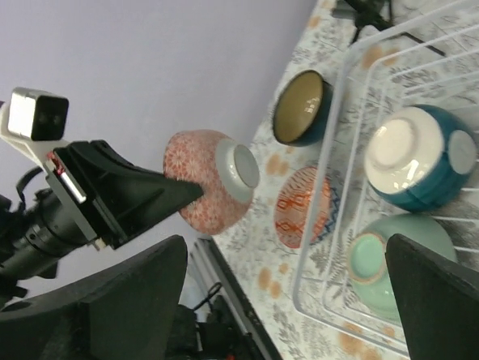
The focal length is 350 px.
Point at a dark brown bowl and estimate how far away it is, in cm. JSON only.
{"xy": [302, 105], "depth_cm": 57.3}
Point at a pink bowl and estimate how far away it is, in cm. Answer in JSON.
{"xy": [213, 178], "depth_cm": 32.5}
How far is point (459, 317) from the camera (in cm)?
8.6
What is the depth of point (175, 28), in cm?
66.4
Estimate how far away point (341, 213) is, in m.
0.48
